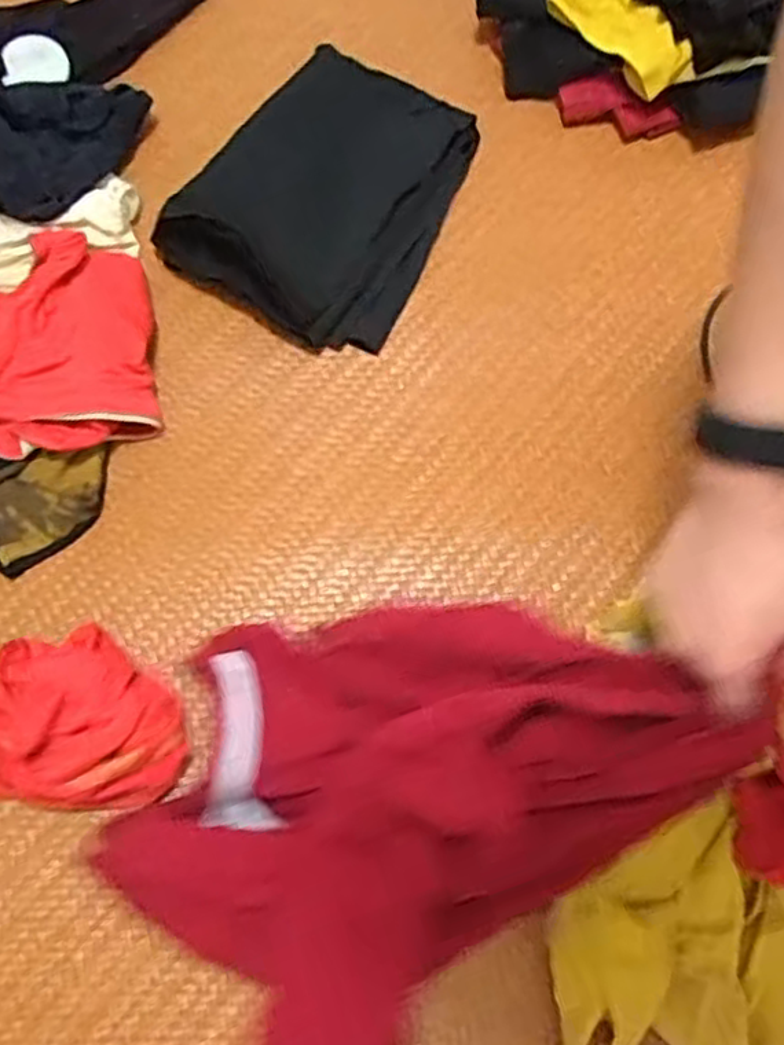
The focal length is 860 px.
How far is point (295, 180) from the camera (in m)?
0.651
